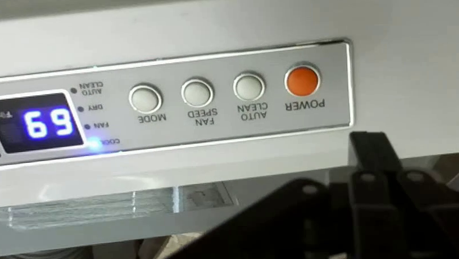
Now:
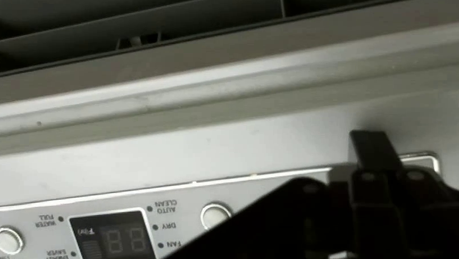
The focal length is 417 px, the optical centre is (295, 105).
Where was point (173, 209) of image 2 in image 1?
[99, 90]
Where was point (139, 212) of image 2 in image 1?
[62, 94]
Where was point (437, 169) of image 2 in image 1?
[349, 58]
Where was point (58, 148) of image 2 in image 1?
out of view
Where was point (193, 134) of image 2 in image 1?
[118, 15]
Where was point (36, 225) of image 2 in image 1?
out of view
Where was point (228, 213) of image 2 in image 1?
[156, 94]
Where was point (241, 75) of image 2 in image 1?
out of view
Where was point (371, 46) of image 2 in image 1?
out of view
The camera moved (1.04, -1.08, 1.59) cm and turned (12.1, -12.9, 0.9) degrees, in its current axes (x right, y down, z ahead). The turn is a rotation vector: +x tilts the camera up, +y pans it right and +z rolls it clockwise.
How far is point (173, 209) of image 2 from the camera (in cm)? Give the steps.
Same point in image 1: (99, 90)
Lens distortion: small
With the camera's turn undone = (99, 90) rotated by (-12.1, 12.9, -0.9) degrees = (203, 179)
Parallax in x = 203 - 173 = 30 px
Pixels from centre = 203 - 295 = -92 px
Depth = (focal length × move right - pixels from centre × move ahead) / parallax = (417 × 1.04 - (-92) × 1.59) / 30 = (433.68 - (-146.28)) / 30 = 579.96 / 30 = 19.3 cm
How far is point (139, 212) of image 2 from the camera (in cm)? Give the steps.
Same point in image 1: (62, 94)
Lens distortion: small
With the camera's turn undone = (62, 94) rotated by (-12.1, 12.9, -0.9) degrees = (171, 183)
Parallax in x = 171 - 139 = 32 px
Pixels from centre = 171 - 295 = -124 px
Depth = (focal length × move right - pixels from centre × move ahead) / parallax = (417 × 1.04 - (-124) × 1.59) / 32 = (433.68 - (-197.16)) / 32 = 630.84 / 32 = 19.7 cm
